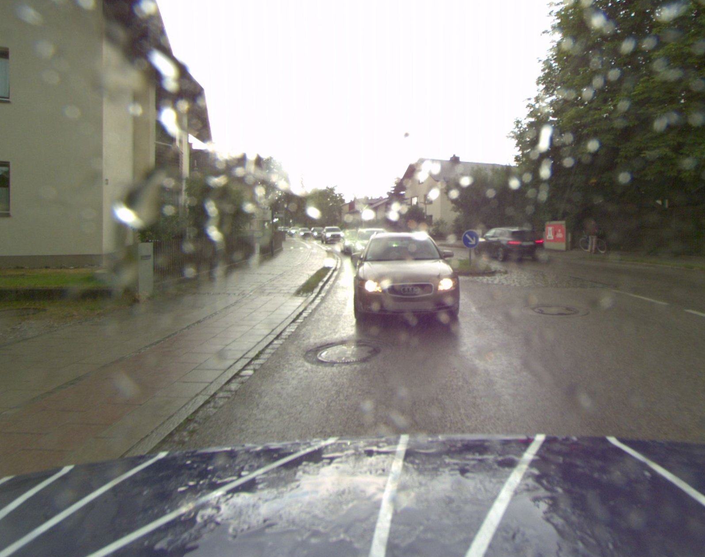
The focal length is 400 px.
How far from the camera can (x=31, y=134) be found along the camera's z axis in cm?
1138

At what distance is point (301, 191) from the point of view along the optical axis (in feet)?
193

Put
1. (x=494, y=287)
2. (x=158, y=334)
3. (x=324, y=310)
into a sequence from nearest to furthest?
1. (x=158, y=334)
2. (x=324, y=310)
3. (x=494, y=287)

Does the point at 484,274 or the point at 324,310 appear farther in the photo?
the point at 484,274

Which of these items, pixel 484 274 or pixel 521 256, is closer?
pixel 484 274

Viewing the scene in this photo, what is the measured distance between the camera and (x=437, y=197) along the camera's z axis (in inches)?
1834

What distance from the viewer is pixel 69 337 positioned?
671 cm

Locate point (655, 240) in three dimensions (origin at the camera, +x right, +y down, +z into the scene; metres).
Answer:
(12.64, -1.52, 15.09)

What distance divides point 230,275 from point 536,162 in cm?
1262

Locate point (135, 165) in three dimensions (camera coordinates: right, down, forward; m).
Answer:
(-7.74, -4.22, 15.54)

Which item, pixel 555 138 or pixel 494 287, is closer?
pixel 494 287

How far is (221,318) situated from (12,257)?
297 inches

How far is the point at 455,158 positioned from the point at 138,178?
43.3 metres

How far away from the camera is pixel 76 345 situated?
6.21 m

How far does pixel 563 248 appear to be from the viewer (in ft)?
67.2

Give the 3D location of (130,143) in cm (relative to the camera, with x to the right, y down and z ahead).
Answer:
(-775, -489, 1512)

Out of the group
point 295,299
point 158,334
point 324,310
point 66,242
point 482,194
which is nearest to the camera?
point 158,334

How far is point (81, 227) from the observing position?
39.3 feet

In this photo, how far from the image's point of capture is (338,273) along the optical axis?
594 inches

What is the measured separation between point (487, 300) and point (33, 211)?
11.8m

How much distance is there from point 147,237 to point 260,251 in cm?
457

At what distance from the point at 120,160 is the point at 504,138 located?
1468cm

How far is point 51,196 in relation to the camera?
11.7 m
